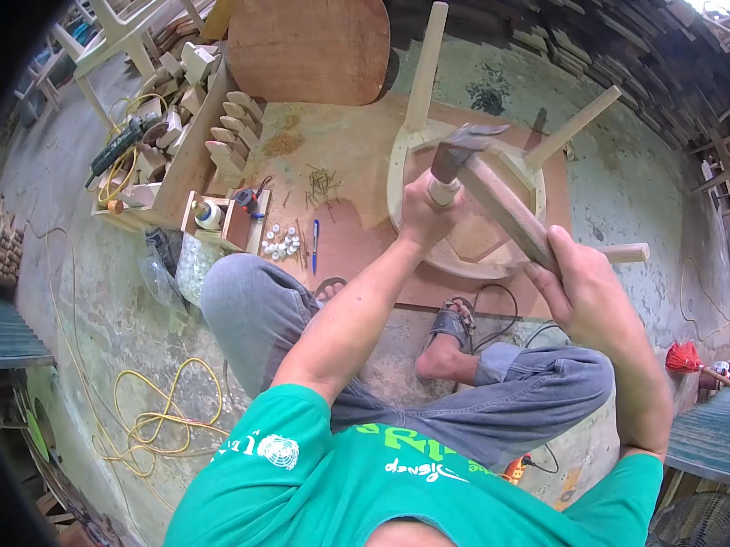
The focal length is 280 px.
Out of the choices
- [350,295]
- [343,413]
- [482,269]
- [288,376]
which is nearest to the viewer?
[288,376]

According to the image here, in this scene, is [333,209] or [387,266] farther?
[333,209]

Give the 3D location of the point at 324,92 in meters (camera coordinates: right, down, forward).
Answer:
(-0.147, -0.578, 0.762)

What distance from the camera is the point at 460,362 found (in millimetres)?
581

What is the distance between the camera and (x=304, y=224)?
0.756 meters

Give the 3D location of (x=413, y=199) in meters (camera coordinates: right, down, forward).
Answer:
(0.061, -0.096, 0.352)

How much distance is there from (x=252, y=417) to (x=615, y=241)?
134.7 cm

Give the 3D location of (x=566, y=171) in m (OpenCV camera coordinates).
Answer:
(0.793, -0.426, 0.857)

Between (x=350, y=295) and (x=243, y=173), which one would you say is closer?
(x=350, y=295)

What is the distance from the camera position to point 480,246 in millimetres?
750

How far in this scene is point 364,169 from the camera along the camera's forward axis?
2.582 ft

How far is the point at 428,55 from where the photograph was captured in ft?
1.664

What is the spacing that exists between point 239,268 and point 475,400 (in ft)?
1.415

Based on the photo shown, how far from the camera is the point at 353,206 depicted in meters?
0.765

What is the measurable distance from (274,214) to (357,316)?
545 millimetres

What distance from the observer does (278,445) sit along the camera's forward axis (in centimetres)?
19.4

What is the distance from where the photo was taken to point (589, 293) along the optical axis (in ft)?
0.573

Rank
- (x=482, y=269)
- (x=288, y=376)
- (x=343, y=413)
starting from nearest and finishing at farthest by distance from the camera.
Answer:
(x=288, y=376), (x=343, y=413), (x=482, y=269)

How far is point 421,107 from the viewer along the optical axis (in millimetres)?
684

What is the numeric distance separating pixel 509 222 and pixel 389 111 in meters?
0.779

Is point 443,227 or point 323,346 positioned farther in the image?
point 443,227

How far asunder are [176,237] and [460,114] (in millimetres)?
1002

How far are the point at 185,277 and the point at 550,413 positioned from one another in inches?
34.34
